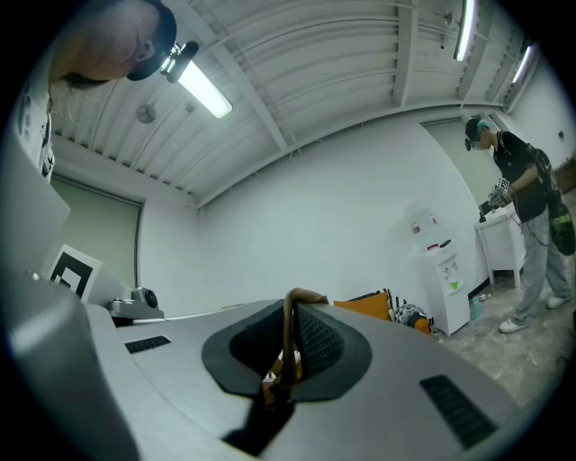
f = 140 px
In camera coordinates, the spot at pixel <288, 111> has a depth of 1.43 meters.
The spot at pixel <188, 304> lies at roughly 1.67 meters from the camera.
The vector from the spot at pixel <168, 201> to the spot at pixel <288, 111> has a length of 2.29 meters.
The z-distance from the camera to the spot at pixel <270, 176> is 2.06 meters.
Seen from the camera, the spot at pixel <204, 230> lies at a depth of 2.37 meters.
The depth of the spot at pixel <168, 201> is 1.81 meters.
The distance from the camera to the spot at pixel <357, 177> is 1.58 meters.
